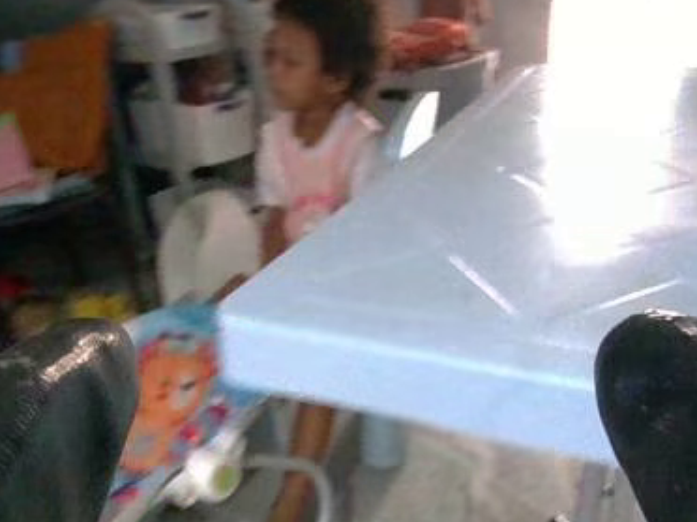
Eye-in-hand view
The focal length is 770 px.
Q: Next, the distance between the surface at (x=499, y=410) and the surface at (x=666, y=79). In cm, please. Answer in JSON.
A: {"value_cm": 74}
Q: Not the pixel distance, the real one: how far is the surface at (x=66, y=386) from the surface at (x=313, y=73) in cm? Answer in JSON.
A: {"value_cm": 117}
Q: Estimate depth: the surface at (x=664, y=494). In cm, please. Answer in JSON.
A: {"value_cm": 9}
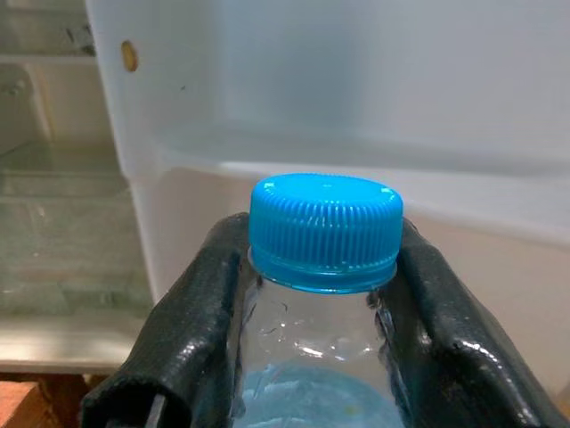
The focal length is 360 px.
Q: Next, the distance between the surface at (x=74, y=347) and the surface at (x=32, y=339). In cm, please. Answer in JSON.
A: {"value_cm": 7}
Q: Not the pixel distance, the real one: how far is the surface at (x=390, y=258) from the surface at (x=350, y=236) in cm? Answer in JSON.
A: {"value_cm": 1}
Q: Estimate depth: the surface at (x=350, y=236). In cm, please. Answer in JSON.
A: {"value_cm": 6}
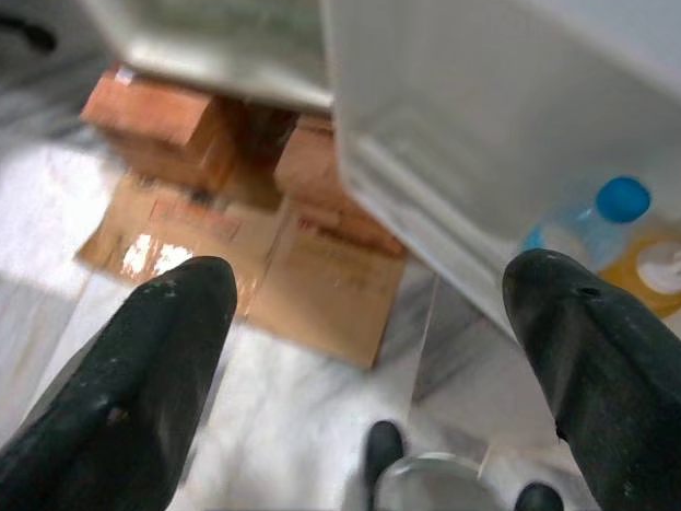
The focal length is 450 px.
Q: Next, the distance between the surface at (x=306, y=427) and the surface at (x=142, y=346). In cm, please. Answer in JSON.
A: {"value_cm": 69}
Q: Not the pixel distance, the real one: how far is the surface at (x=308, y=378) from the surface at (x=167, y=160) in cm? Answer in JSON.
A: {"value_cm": 44}
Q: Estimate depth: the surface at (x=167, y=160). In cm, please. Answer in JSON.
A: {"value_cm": 77}
